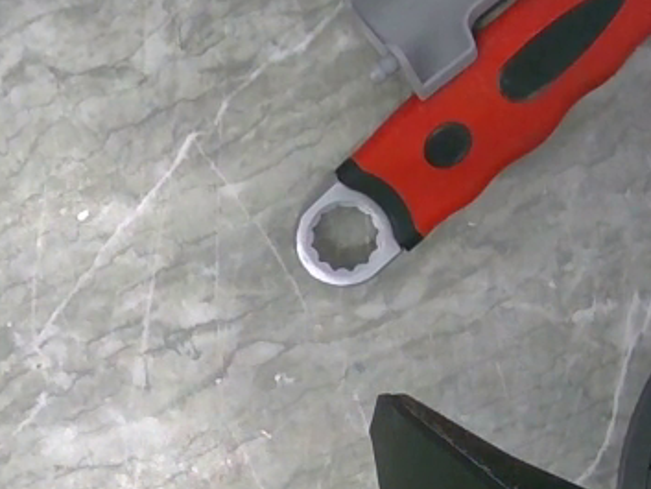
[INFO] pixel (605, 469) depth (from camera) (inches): 11.0
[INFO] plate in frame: No
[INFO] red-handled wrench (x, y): (497, 107)
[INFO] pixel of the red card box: Can't see any red card box
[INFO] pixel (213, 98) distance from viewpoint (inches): 10.2
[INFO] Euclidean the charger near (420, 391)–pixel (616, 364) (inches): Not in frame
